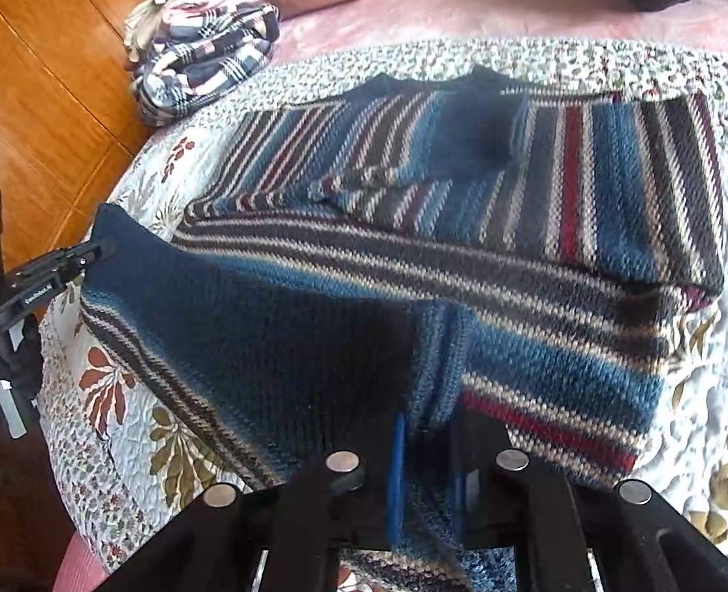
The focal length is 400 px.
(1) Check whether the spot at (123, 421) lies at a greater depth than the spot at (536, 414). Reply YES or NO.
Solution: YES
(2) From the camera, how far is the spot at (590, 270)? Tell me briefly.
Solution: About 8.3in from the camera.
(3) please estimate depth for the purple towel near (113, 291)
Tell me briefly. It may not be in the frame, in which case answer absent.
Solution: absent
